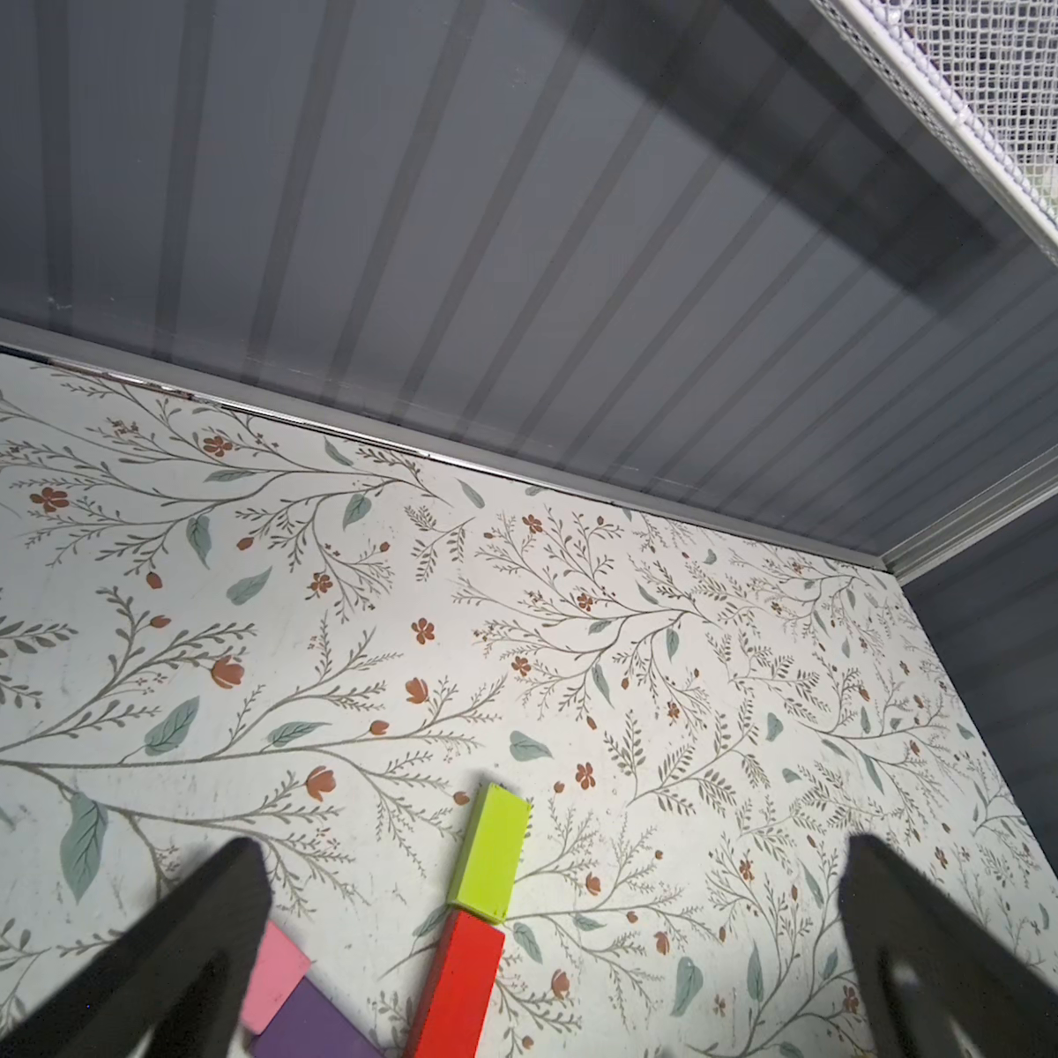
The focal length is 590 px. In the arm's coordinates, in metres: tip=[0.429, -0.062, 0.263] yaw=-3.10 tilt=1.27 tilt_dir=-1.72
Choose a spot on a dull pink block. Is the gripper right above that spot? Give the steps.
Dull pink block: at (282, 964)
Where the gripper would land: (255, 1016)
Error right in the image ≈ 0.004 m
Error up in the image ≈ 0.016 m
Image right, in the arm's axes = (cos(yaw), sin(yaw)) = (cos(-3.10), sin(-3.10)) = (-0.999, -0.042)
Image up, in the arm's axes = (-sin(yaw), cos(yaw)) = (0.042, -0.999)
Move = error right × image right + error up × image up = 0.004 × (-0.999, -0.042) + 0.016 × (0.042, -0.999) = (-0.003, -0.016) m
New position = tip + move = (0.429, -0.062) + (-0.003, -0.016) = (0.426, -0.078) m
Distance to move = √((-0.003)² + (-0.016)²) = 0.016 m
Lined up (within 0.02 m)? 0.016 < 0.02, so yes
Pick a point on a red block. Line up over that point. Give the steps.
Red block: at (471, 945)
Where the gripper would land: (255, 1016)
Error right in the image ≈ 0.090 m
Error up in the image ≈ 0.029 m
Image right, in the arm's axes = (cos(yaw), sin(yaw)) = (cos(-3.10), sin(-3.10)) = (-0.999, -0.042)
Image up, in the arm's axes = (-sin(yaw), cos(yaw)) = (0.042, -0.999)
Move = error right × image right + error up × image up = 0.090 × (-0.999, -0.042) + 0.029 × (0.042, -0.999) = (-0.089, -0.033) m
New position = tip + move = (0.429, -0.062) + (-0.089, -0.033) = (0.340, -0.095) m
Distance to move = √((-0.089)² + (-0.033)²) = 0.095 m
Lined up before the move (within 0.02 m)? 0.095 ≥ 0.02, so no
